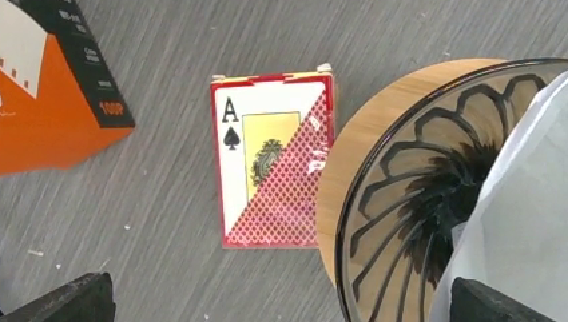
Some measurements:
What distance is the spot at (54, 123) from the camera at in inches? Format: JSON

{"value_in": 10.3}

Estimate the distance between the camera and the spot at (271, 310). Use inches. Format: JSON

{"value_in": 13.3}

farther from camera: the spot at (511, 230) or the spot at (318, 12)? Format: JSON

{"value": "spot at (318, 12)"}

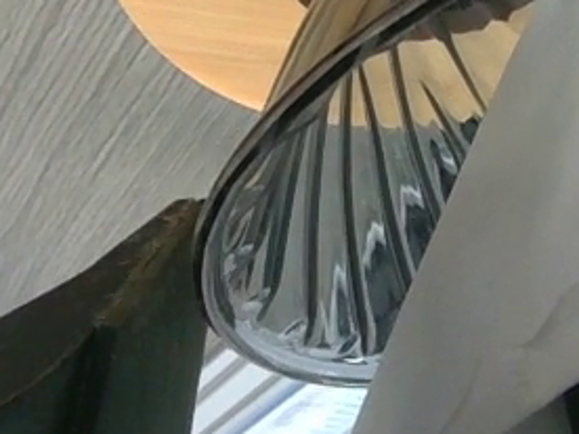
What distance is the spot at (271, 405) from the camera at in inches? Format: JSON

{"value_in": 22.9}

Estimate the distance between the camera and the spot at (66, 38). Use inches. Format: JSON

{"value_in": 12.0}

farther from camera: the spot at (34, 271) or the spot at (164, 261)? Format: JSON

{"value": "spot at (34, 271)"}

